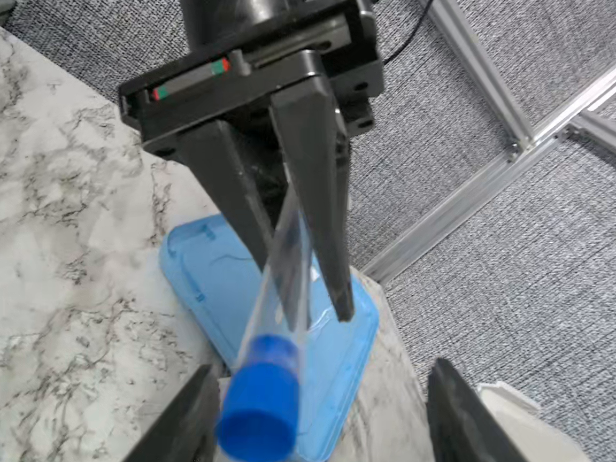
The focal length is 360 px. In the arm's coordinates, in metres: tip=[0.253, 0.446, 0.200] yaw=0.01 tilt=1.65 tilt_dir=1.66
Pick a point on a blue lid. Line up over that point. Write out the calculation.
Blue lid: pixel (210, 269)
Spot straight below the gripper: below the picture
Gap right in the picture ≈ 0.015 m
Gap up in the picture ≈ 0.251 m
Picture right, in the arm's axes = (cos(yaw), sin(yaw)) = (cos(0.01), sin(0.01)) = (1.000, 0.010)
Picture up, in the arm's axes = (-sin(yaw), cos(yaw)) = (-0.010, 1.000)
Move = gap right * picture right + gap up * picture up = 0.015 * (1.000, 0.010) + 0.251 * (-0.010, 1.000) = (0.012, 0.251) m
New position = tip + move = (0.253, 0.446) + (0.012, 0.251) = (0.265, 0.697) m
Length of the move = sqrt(0.012^2 + 0.251^2) = 0.251 m
Lined up already (within 0.02 m)? 0.251 >= 0.02, so no
